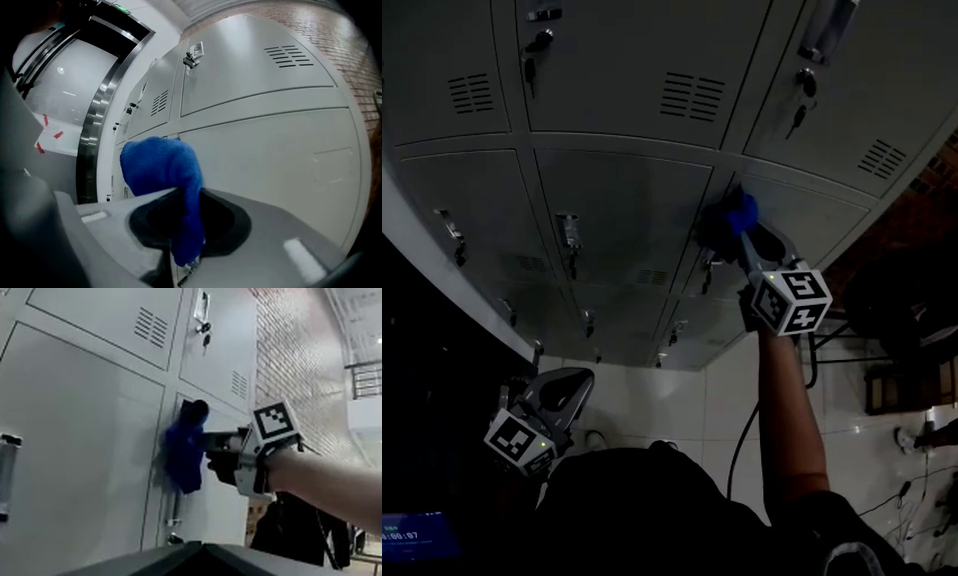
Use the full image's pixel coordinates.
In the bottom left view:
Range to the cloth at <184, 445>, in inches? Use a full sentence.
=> Relative to the camera, the cloth at <184, 445> sits at a depth of 16.1 inches.
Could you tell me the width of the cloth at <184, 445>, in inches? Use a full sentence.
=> Edge to edge, the cloth at <184, 445> spans 3.0 inches.
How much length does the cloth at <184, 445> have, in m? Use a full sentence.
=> Measured along its longest side, the cloth at <184, 445> is about 0.169 meters.
